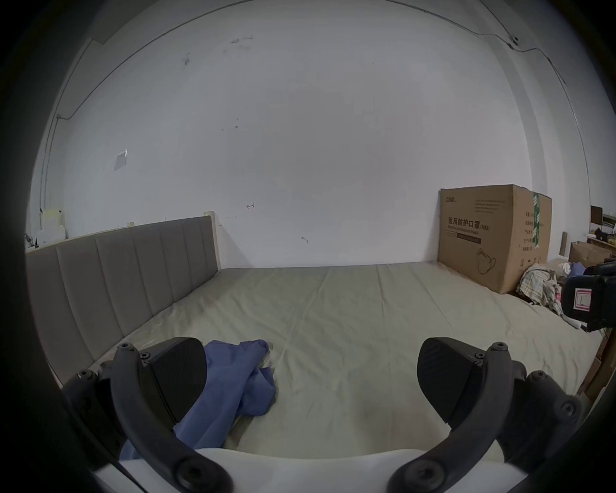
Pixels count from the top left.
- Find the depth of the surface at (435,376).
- 2.4 inches.
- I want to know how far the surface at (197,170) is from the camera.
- 43.6 inches.
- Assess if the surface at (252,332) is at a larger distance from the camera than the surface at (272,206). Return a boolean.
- False
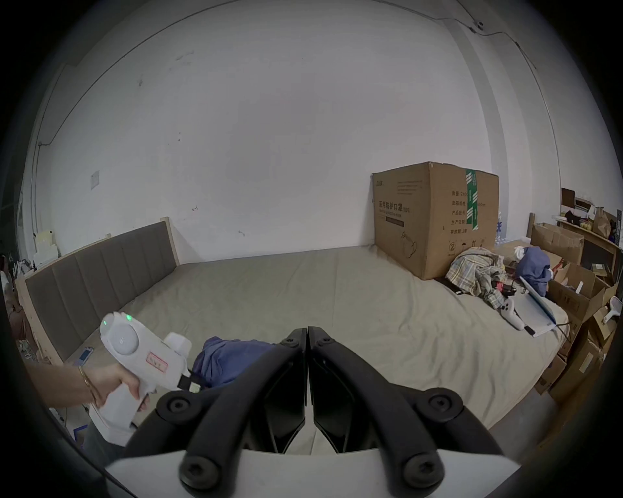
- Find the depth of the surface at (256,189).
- 44.8 inches.
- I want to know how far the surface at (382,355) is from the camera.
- 15.0 inches.
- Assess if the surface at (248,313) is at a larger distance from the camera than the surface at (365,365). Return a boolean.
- True
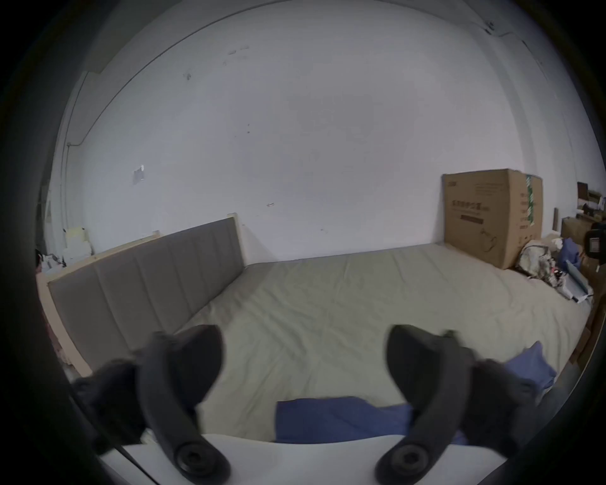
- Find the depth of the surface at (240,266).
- 45.1 inches.
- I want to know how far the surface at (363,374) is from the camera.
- 13.1 inches.
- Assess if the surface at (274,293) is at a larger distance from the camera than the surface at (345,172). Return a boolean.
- False
